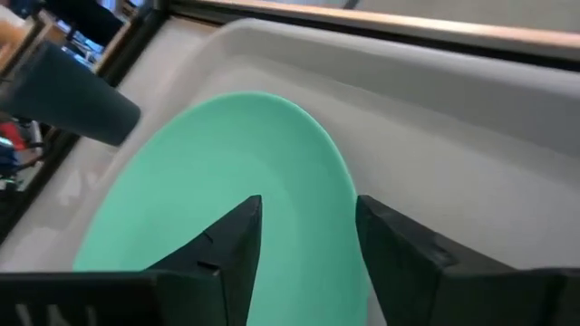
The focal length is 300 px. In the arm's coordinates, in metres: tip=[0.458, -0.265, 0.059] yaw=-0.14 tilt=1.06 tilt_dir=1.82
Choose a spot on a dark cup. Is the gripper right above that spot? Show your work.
Dark cup: pixel (55, 93)
Where the gripper would land: (351, 237)
Error right in the picture ≈ -0.237 m
Error up in the picture ≈ 0.156 m
Picture right, in the arm's axes = (cos(yaw), sin(yaw)) = (cos(-0.14), sin(-0.14)) = (0.990, -0.140)
Picture up, in the arm's axes = (-sin(yaw), cos(yaw)) = (0.140, 0.990)
Move = error right · picture right + error up · picture up = -0.237 · (0.990, -0.140) + 0.156 · (0.140, 0.990) = (-0.213, 0.188) m
Goal = tip + move = (0.458, -0.265) + (-0.213, 0.188) = (0.245, -0.077) m
Length of the move = √((-0.213)² + 0.188²) = 0.284 m
Lined up (within 0.02 m)? 0.284 ≥ 0.02, so no
